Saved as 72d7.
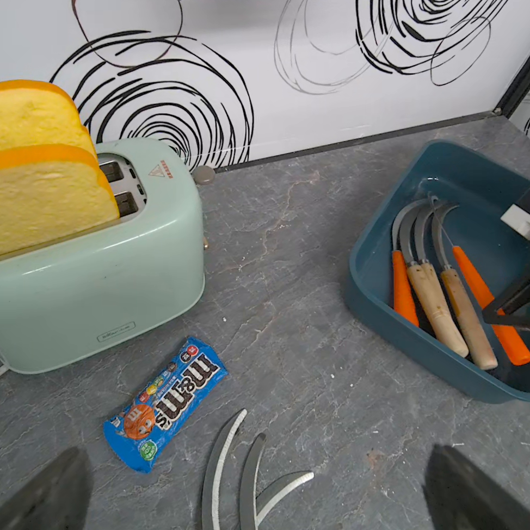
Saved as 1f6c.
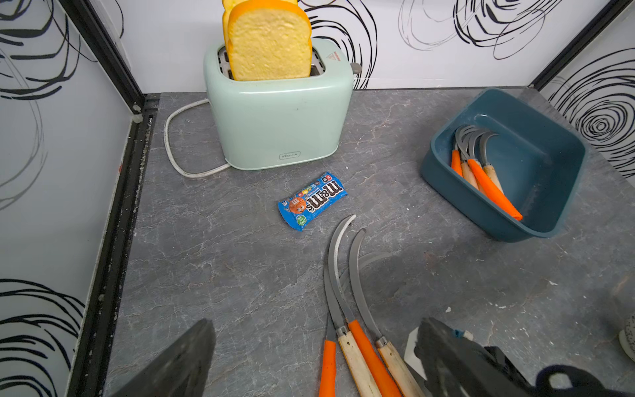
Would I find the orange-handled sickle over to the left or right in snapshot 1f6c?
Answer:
right
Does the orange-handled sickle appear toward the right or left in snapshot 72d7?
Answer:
right
